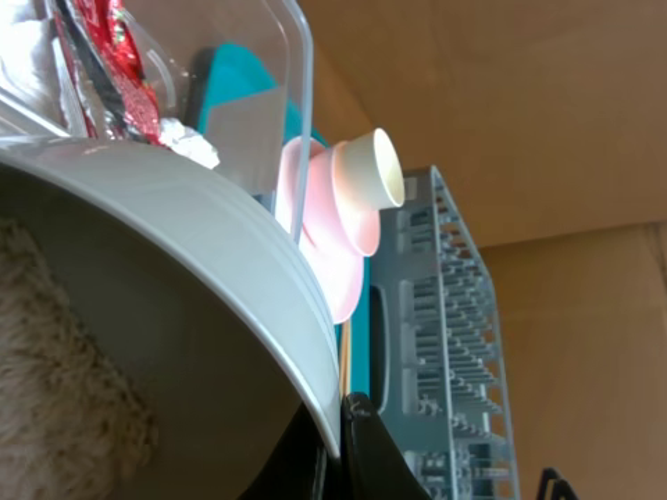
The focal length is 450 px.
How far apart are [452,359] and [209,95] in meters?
0.58

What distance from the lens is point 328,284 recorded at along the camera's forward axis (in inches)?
18.17

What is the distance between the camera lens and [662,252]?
3.349 feet

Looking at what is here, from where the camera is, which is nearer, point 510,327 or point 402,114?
point 402,114

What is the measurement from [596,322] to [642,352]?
10.8cm

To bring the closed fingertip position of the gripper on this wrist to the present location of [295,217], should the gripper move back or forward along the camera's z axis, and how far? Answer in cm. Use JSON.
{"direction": "forward", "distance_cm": 15.0}

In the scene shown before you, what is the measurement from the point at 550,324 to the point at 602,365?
14.2 centimetres

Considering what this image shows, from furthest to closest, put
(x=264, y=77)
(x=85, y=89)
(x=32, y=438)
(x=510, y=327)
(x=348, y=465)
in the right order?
(x=510, y=327) → (x=264, y=77) → (x=85, y=89) → (x=32, y=438) → (x=348, y=465)

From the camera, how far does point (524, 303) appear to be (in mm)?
1154

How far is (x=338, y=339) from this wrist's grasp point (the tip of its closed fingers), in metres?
0.39

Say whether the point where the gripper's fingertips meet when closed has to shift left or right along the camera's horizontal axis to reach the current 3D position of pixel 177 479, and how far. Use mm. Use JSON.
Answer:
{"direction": "left", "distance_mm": 46}

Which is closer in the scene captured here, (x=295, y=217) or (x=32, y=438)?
(x=32, y=438)

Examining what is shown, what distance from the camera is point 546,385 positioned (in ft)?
3.55

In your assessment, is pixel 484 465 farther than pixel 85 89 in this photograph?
Yes

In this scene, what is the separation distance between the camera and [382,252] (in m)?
0.57

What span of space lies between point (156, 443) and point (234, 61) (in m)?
0.31

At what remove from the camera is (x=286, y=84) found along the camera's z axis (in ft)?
0.95

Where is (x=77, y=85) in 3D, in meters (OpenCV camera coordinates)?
(-0.116, -0.074, 0.203)

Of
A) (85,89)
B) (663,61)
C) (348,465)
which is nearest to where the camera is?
(348,465)

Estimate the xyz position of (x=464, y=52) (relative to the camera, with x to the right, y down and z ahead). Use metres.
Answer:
(0.171, -0.258, 0.585)

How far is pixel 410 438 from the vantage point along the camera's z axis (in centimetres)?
46.5

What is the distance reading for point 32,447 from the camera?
11.9 cm

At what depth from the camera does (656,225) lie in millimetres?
1039

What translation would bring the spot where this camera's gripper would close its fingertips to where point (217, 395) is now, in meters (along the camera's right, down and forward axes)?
(-0.036, 0.011, 0.044)

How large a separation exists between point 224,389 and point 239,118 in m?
0.21

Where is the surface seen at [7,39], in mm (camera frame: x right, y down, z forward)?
(-139, -90, 193)

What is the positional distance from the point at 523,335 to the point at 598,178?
17.82 inches
